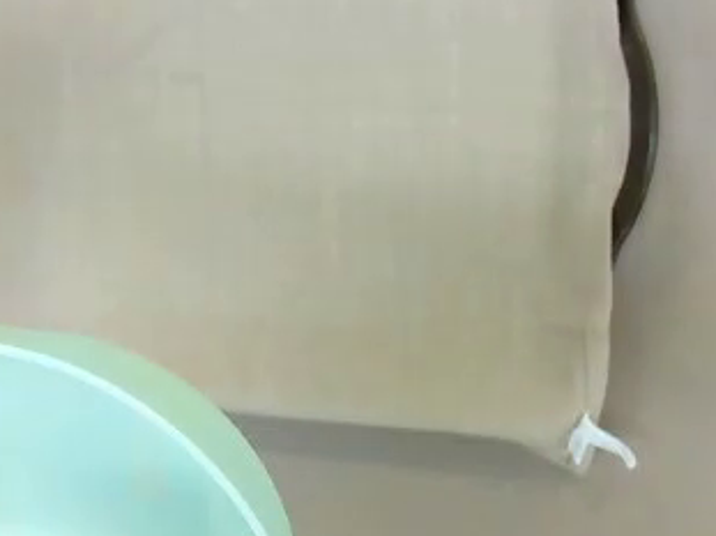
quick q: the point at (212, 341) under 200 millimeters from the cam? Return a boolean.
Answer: false
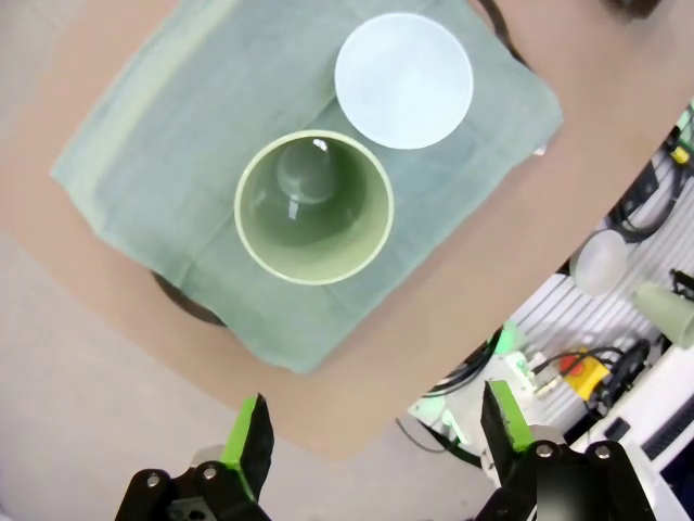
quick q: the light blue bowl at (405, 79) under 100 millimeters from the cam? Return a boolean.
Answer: false
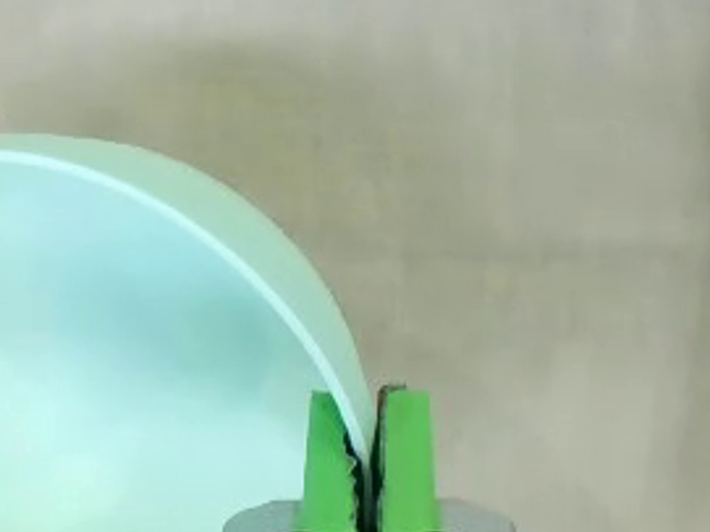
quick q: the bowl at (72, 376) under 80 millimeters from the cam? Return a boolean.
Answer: false
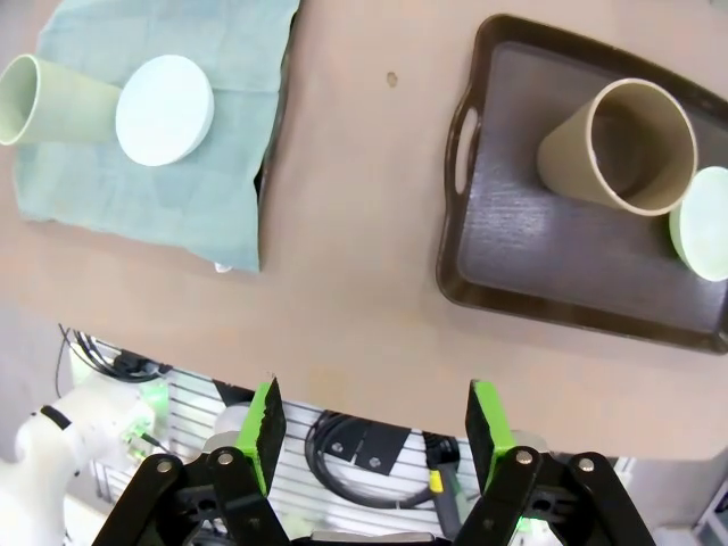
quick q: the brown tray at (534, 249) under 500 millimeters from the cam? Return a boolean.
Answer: true
